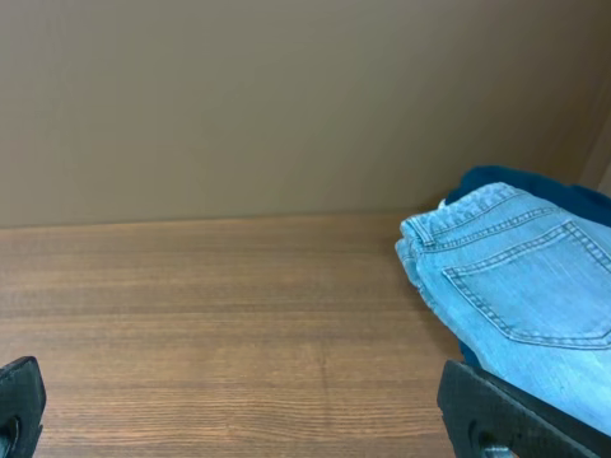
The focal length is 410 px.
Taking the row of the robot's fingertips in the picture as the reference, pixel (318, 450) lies below it.
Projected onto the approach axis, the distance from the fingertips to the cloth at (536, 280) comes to 0.258 m.
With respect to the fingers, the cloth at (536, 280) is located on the right.
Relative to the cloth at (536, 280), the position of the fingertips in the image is lower.
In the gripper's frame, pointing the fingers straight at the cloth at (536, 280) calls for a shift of 0.266 m right and 0.133 m down.
